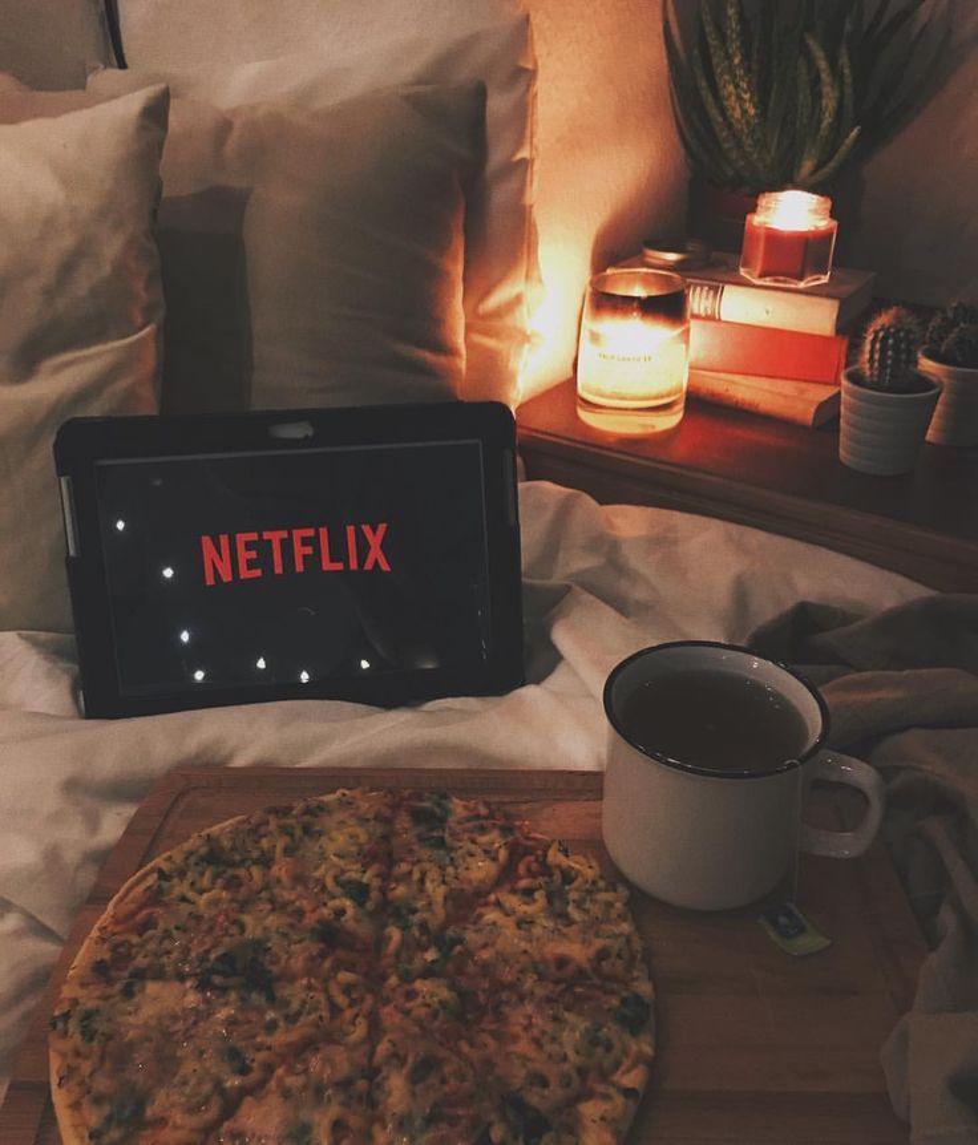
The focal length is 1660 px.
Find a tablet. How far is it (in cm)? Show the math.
Location: (294, 554)
Opposite edges: (67, 562), (517, 550)
Size in the image = sqrt((517 - 67)**2 + (562 - 550)**2) = 450 px
Real size ~ 23.9 cm
Depth = focal length * real size / size in the image = 1660 * 23.9 / 450 = 88.2 cm
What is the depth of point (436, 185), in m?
1.017
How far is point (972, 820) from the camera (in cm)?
80.6
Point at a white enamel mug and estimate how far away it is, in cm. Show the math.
Location: (719, 808)
Opposite edges: (607, 760), (871, 840)
Size in the image = sqrt((871 - 607)**2 + (840 - 760)**2) = 276 px
Real size ~ 12.5 cm
Depth = focal length * real size / size in the image = 1660 * 12.5 / 276 = 75.2 cm
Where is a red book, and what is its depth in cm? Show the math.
Location: (766, 351)
Opposite edges: (690, 342), (844, 360)
Size in the image = sqrt((844 - 690)**2 + (360 - 342)**2) = 155 px
Real size ~ 11.1 cm
Depth = focal length * real size / size in the image = 1660 * 11.1 / 155 = 118.9 cm
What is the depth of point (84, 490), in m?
0.863
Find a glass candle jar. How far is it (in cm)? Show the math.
Location: (634, 351)
Opposite edges: (627, 433), (639, 267)
Size in the image = sqrt((639 - 627)**2 + (433 - 267)**2) = 166 px
Real size ~ 11.6 cm
Depth = focal length * real size / size in the image = 1660 * 11.6 / 166 = 116.0 cm
